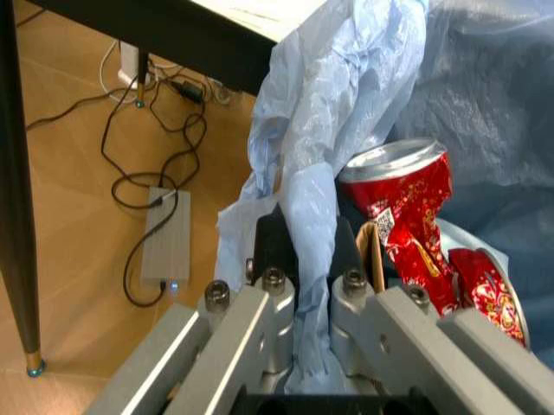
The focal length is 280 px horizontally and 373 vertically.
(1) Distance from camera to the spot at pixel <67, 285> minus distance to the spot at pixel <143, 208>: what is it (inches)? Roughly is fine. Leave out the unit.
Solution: -7
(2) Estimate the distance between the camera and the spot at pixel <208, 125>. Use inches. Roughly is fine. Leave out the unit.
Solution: 48
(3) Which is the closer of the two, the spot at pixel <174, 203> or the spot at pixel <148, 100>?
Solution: spot at pixel <174, 203>
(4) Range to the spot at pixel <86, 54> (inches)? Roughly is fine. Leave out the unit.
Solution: 44
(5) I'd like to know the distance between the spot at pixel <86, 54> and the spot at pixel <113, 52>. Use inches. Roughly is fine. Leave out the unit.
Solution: 4
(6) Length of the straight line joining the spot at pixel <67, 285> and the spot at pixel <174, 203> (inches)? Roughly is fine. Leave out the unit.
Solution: 13
